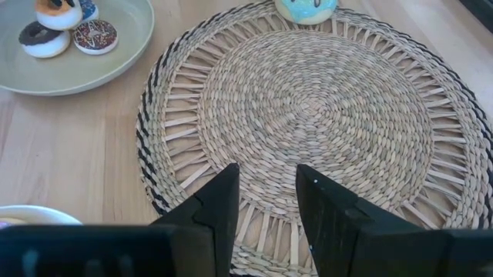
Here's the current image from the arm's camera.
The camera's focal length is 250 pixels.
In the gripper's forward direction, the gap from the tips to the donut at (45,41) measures 20.2 cm.
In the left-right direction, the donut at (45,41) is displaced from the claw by 23.3 cm left.
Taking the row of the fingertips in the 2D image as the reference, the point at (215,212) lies below it.
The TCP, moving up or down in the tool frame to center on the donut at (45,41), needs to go 6.0 cm up.
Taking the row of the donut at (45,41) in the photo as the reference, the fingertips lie below it.
